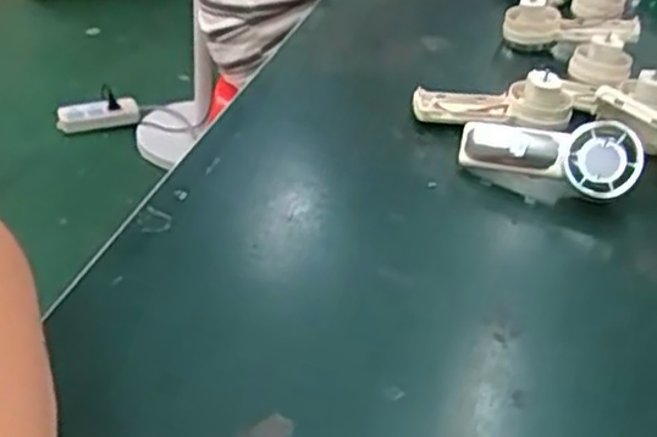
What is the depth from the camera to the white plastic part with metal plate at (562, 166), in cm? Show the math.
Edges: (458, 163), (644, 161)
Actual size parallel to the image plane ≈ 9.9 cm
Apparent size = √((644 − 458)² + (163 − 161)²) = 186 px
Focal length ≈ 810 px
Depth = focal length × actual size / apparent size = 810 × 9.9 / 186 = 43.1 cm
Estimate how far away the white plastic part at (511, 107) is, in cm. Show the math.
Edges: (413, 92), (573, 101)
Actual size parallel to the image plane ≈ 9.6 cm
Apparent size = √((573 − 413)² + (101 − 92)²) = 160 px
Depth = focal length × actual size / apparent size = 810 × 9.6 / 160 = 48.6 cm
